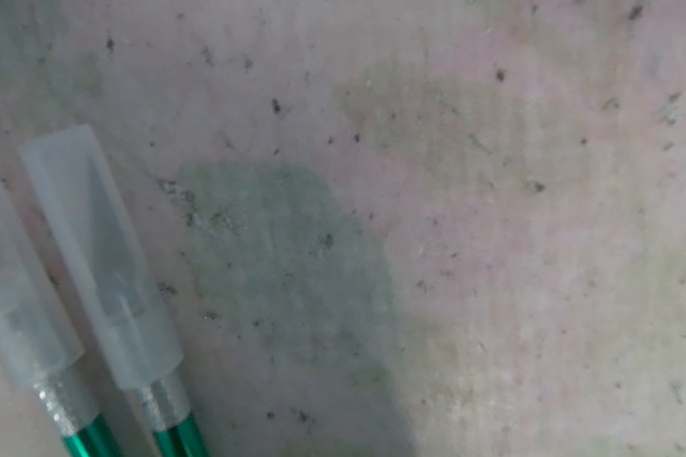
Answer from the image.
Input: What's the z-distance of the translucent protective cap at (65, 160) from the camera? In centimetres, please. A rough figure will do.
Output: The camera is 8 centimeters from the translucent protective cap at (65, 160).
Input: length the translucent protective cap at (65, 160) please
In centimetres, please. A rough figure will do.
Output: Probably 4 centimeters.
